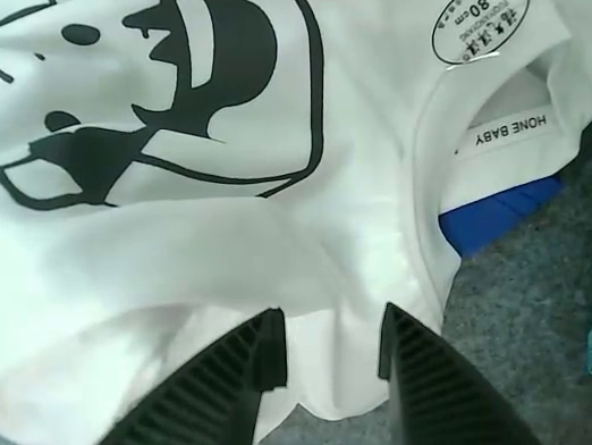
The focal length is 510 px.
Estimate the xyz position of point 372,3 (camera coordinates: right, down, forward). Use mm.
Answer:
(25, -72, 171)

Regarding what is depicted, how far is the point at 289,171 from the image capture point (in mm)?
180

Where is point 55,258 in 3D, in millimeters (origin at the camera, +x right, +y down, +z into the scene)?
(-53, 8, 115)

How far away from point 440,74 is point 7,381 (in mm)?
155

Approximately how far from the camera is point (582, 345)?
0.218m

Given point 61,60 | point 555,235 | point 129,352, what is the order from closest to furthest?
1. point 129,352
2. point 61,60
3. point 555,235

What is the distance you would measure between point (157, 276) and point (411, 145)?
102 millimetres

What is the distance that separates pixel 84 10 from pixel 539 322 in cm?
20.9

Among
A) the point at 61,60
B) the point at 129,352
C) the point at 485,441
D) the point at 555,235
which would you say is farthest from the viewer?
the point at 555,235

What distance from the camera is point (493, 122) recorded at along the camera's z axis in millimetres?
187

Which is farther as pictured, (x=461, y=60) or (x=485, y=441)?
(x=461, y=60)

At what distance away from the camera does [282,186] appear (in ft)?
0.591

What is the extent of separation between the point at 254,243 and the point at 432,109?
8.3cm

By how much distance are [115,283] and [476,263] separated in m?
0.151

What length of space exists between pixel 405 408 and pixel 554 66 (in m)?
0.128

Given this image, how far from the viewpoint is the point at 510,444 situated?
0.272 ft

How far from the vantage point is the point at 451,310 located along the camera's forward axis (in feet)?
0.712

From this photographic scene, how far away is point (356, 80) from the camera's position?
0.595ft

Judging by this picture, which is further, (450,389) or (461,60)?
(461,60)

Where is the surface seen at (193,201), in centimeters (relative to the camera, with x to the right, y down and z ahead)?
(-2.8, -0.6, 14.3)

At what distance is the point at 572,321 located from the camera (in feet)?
0.707

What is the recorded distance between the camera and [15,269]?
114 millimetres

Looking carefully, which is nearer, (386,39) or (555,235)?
(386,39)
